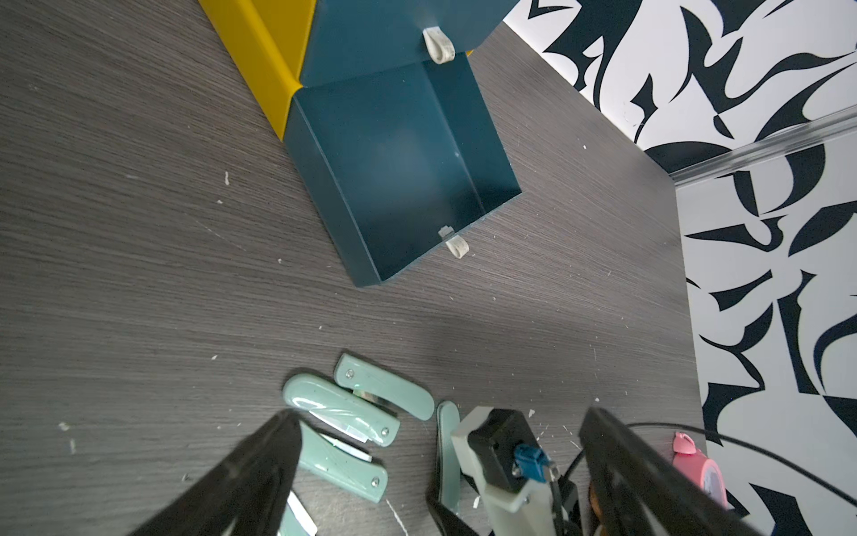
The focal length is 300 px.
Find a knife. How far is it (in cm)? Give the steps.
Location: (310, 393)
Edge pixels: (286, 381), (394, 437)
Span in the image = sqrt((394 - 286)^2 + (437 - 381)^2) = 122 px
True span: about 9.7 cm
Distance from the camera = focal length * true span / span in the image = 300 * 9.7 / 122 = 23.9 cm
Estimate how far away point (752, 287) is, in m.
0.642
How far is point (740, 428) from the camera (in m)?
0.607
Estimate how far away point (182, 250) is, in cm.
20.2
